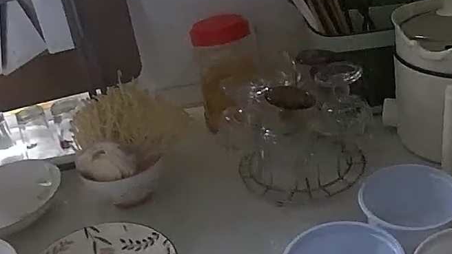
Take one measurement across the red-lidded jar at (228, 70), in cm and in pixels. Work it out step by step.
Actual size ≈ 9.0 cm
Edge pixels: (199, 76), (257, 65)
Apparent size = sqrt((257 - 199)^2 + (76 - 65)^2) = 59 px
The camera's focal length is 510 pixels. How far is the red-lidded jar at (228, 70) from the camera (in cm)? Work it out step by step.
Depth = focal length * actual size / apparent size = 510 * 9.0 / 59 = 77.8 cm
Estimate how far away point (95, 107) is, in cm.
69.1
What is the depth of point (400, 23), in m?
0.609
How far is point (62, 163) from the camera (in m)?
0.790
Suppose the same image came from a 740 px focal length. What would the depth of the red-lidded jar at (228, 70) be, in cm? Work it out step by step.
Depth = focal length * actual size / apparent size = 740 * 9.0 / 59 = 112.9 cm
